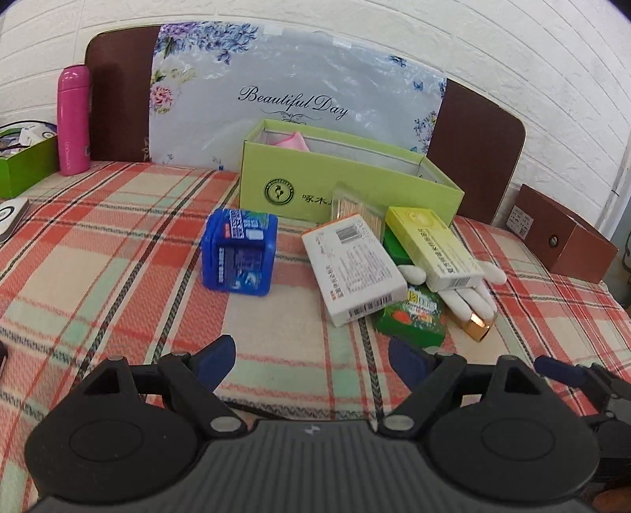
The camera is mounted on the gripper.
the white glove at x=469, y=298 distance to camera ... 25 centimeters
the white carton at x=353, y=268 z-depth ... 24 centimeters
closer to viewer the light green open box at x=347, y=186 vs the plaid tablecloth at x=99, y=257 ... The plaid tablecloth
range the white carton at x=353, y=268 to the floral board at x=296, y=99 ... 31 centimeters
distance camera to point x=423, y=82 ... 38 centimeters
farther from lens, the yellow-green carton at x=434, y=247 or the green packet at x=412, y=316 ... The yellow-green carton
depth to the floral board at x=296, y=99 ... 40 centimeters
lens-to-blue cube box at x=239, y=253 distance ... 21 centimeters
